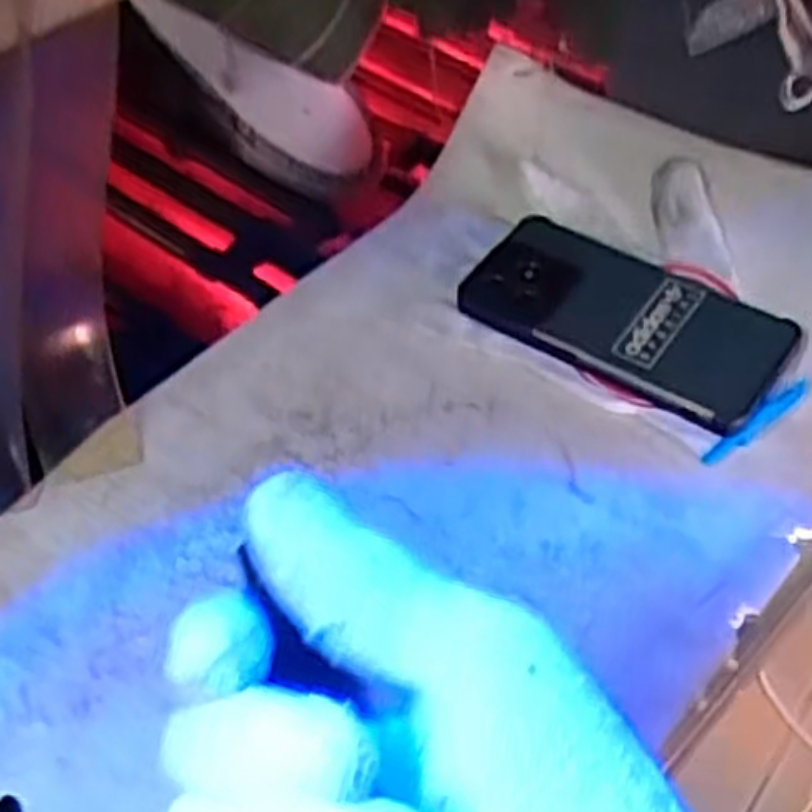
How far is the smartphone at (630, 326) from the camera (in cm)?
58.4
